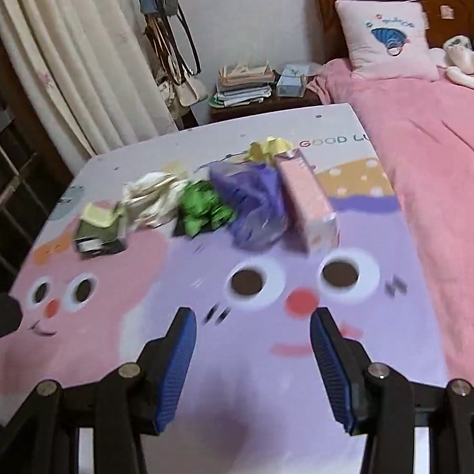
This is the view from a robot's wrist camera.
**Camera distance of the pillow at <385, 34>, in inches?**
32.4 inches

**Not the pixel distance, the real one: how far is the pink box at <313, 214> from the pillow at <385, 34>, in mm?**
1024 millimetres

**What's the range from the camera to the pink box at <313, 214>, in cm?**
28.8 centimetres

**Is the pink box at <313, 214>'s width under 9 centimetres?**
yep

